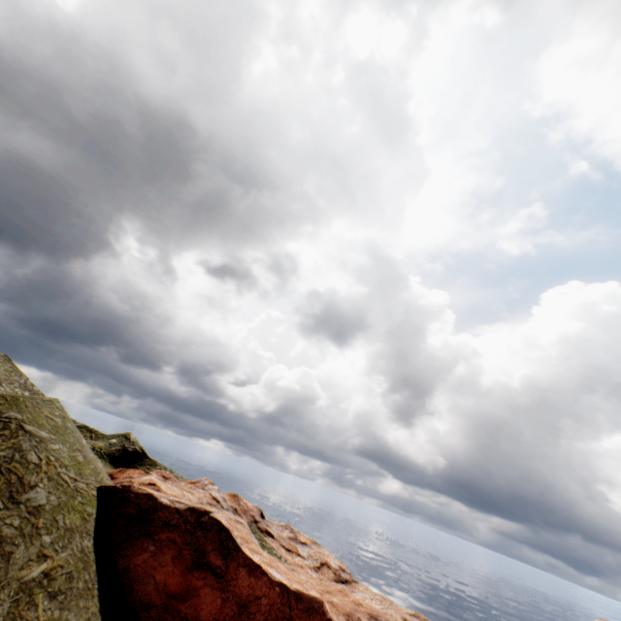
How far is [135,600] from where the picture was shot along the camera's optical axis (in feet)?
70.6

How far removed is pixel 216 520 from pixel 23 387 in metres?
45.0

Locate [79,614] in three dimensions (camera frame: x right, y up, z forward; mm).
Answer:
(-13404, -17619, 17984)

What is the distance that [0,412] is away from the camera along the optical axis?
2308cm

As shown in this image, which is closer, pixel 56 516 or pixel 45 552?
pixel 45 552

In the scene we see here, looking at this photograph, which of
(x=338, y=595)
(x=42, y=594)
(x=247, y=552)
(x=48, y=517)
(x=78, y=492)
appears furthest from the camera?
(x=338, y=595)

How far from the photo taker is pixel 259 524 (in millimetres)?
41031

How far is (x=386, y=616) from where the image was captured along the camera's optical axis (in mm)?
33062

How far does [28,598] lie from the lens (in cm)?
1655

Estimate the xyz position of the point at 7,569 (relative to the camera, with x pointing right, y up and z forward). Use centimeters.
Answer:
(-1622, -1383, 1661)

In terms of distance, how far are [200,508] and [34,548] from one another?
11.0m

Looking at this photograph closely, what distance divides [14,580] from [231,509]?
24162mm

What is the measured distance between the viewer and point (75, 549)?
66.3 ft

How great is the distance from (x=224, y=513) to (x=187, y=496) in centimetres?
549

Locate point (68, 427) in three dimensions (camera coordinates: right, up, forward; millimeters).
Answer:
(-21259, -10267, 27266)

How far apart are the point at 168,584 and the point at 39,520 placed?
9.86 m

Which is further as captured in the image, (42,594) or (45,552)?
(45,552)

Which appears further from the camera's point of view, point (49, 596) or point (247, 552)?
point (247, 552)

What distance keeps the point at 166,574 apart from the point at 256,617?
291 inches

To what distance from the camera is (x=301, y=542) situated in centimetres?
4441

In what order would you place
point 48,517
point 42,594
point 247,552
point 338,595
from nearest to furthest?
point 42,594
point 48,517
point 247,552
point 338,595

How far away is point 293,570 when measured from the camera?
118 feet

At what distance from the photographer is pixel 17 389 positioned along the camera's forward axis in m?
47.6
